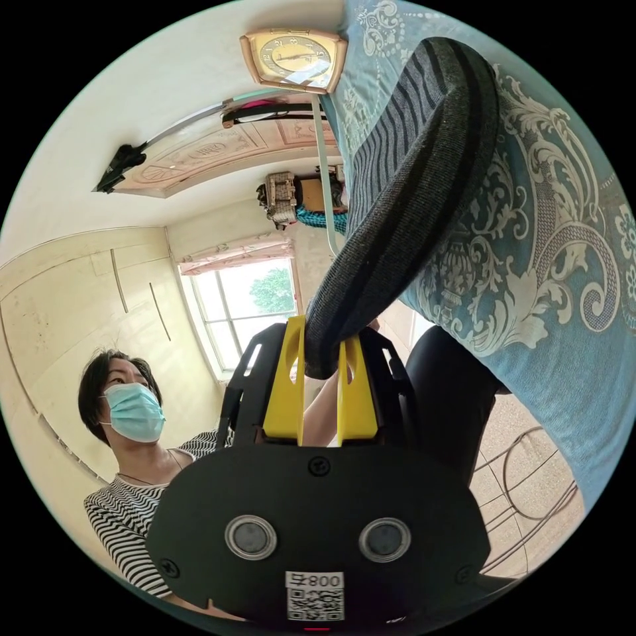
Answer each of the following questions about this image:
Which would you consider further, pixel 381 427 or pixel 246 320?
pixel 246 320

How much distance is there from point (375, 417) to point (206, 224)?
139.70 inches

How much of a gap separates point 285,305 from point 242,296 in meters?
0.849

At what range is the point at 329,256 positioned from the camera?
2.745 metres

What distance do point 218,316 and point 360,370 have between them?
156.79 inches

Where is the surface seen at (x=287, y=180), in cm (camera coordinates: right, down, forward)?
(-31.4, -154.7, 164.4)

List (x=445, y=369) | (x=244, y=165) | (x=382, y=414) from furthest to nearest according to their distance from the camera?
1. (x=244, y=165)
2. (x=445, y=369)
3. (x=382, y=414)

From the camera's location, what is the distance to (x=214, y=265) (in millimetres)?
2830

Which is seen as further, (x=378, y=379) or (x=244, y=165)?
(x=244, y=165)

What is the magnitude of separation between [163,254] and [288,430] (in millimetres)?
3916

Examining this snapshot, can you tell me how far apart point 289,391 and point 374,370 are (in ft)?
0.128

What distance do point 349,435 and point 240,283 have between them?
3509 millimetres

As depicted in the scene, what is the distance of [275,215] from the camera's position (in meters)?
1.855

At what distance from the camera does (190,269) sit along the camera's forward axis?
9.303 feet

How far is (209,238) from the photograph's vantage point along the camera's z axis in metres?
2.657

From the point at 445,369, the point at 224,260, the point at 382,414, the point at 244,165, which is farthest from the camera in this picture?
the point at 224,260

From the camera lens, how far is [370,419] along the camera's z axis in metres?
0.064

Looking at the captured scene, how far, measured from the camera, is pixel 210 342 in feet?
12.163

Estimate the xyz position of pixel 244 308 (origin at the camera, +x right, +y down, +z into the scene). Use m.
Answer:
(-1.377, -0.322, 3.434)

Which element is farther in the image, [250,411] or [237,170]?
[237,170]

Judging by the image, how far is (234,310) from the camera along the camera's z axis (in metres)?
3.458

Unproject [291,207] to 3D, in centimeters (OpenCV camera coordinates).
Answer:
(-27.6, -128.7, 180.0)

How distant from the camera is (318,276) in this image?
9.629 ft
